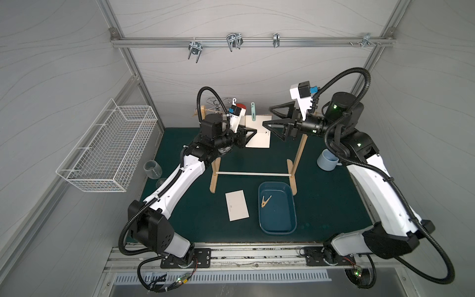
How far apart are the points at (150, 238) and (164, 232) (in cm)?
3.3
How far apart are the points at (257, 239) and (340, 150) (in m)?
0.566
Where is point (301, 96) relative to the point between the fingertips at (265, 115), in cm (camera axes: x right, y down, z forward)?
7.8, -3.3, -8.6
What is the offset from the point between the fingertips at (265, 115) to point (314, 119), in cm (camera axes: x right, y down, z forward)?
12.4, 1.9, -5.3
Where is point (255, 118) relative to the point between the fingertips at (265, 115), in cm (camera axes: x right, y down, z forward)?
-2.0, -1.5, 15.4
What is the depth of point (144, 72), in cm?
94.5
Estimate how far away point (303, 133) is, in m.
0.503
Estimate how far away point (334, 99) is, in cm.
42.3
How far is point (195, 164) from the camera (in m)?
0.519
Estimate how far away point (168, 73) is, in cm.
94.6
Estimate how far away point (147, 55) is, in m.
0.881
